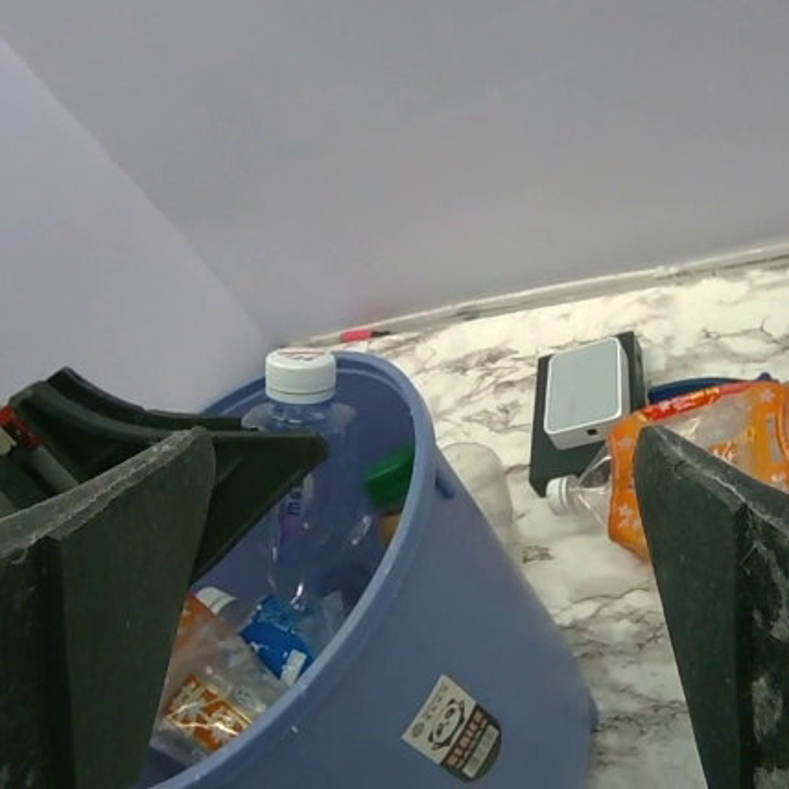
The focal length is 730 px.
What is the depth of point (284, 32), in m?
0.751
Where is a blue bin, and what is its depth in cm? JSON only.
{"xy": [448, 683], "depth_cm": 30.7}
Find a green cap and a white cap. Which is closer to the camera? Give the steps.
Green cap: pixel (388, 480), depth ~ 40.0 cm
White cap: pixel (301, 375), depth ~ 33.7 cm
Compare the depths: 33.7 < 40.0
Closer: white cap
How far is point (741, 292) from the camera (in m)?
0.695
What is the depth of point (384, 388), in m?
0.392
